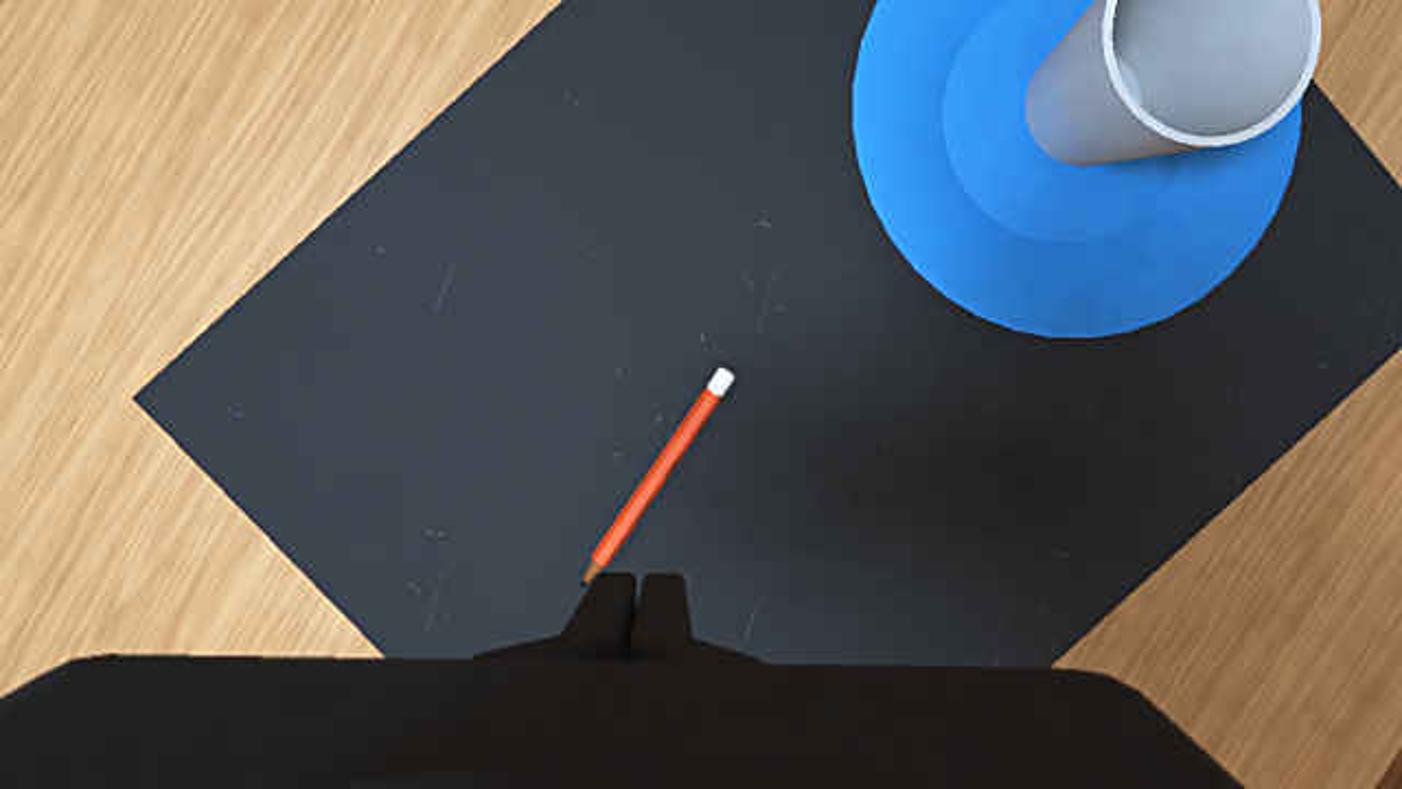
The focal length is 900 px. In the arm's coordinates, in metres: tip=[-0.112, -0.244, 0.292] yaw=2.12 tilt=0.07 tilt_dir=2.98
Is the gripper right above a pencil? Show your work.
Pencil: at (658, 472)
Spot straight below the gripper: (654, 445)
Offset right in the picture ≈ 0.002 m
Offset up in the picture ≈ -0.010 m
Picture right, in the arm's axes = (cos(yaw), sin(yaw)) = (cos(2.12), sin(2.12)) = (-0.522, 0.853)
Picture up, in the arm's axes = (-sin(yaw), cos(yaw)) = (-0.853, -0.522)
Move = offset right * picture right + offset up * picture up = 0.002 * (-0.522, 0.853) + (-0.010) * (-0.853, -0.522) = (0.007, 0.007) m
New position = tip + move = (-0.112, -0.244) + (0.007, 0.007) = (-0.105, -0.237) m
Distance to move = sqrt(0.007^2 + 0.007^2) = 0.010 m
Lined up (within 0.02 m)? 0.010 < 0.02, so yes
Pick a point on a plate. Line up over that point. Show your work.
Plate: at (1030, 204)
Spot straight below the gripper: (654, 445)
Offset right in the picture ≈ 0.157 m
Offset up in the picture ≈ 0.103 m
Picture right, in the arm's axes = (cos(yaw), sin(yaw)) = (cos(2.12), sin(2.12)) = (-0.522, 0.853)
Picture up, in the arm's axes = (-sin(yaw), cos(yaw)) = (-0.853, -0.522)
Move = offset right * picture right + offset up * picture up = 0.157 * (-0.522, 0.853) + 0.103 * (-0.853, -0.522) = (-0.170, 0.080) m
New position = tip + move = (-0.112, -0.244) + (-0.170, 0.080) = (-0.282, -0.164) m
Distance to move = sqrt((-0.170)^2 + 0.080^2) = 0.188 m
Lined up already (within 0.02 m)? 0.188 >= 0.02, so no
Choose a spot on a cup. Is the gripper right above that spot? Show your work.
Cup: at (1170, 75)
Spot straight below the gripper: (654, 445)
Offset right in the picture ≈ 0.201 m
Offset up in the picture ≈ 0.151 m
Picture right, in the arm's axes = (cos(yaw), sin(yaw)) = (cos(2.12), sin(2.12)) = (-0.522, 0.853)
Picture up, in the arm's axes = (-sin(yaw), cos(yaw)) = (-0.853, -0.522)
Move = offset right * picture right + offset up * picture up = 0.201 * (-0.522, 0.853) + 0.151 * (-0.853, -0.522) = (-0.234, 0.093) m
New position = tip + move = (-0.112, -0.244) + (-0.234, 0.093) = (-0.346, -0.151) m
Distance to move = sqrt((-0.234)^2 + 0.093^2) = 0.252 m
Lined up (within 0.02 m)? 0.252 >= 0.02, so no
